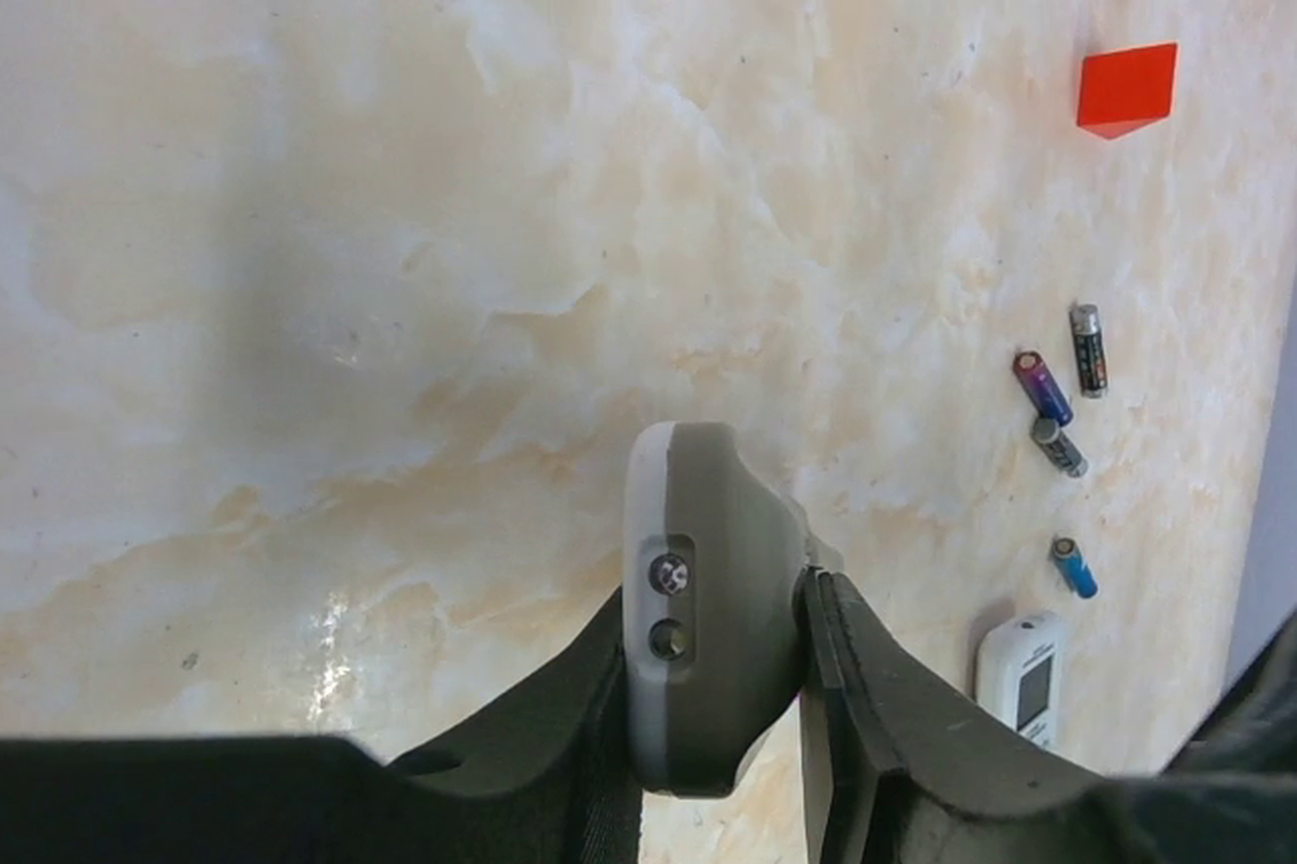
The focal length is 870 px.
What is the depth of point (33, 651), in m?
0.12
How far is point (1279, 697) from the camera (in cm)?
15.1
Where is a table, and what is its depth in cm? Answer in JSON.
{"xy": [270, 303], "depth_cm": 13.9}
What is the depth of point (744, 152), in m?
0.21
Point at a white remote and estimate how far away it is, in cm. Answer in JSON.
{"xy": [1026, 675], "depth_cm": 33.5}
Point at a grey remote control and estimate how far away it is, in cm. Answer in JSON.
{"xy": [703, 544], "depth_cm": 10.7}
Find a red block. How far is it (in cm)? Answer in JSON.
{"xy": [1126, 89], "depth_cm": 32.2}
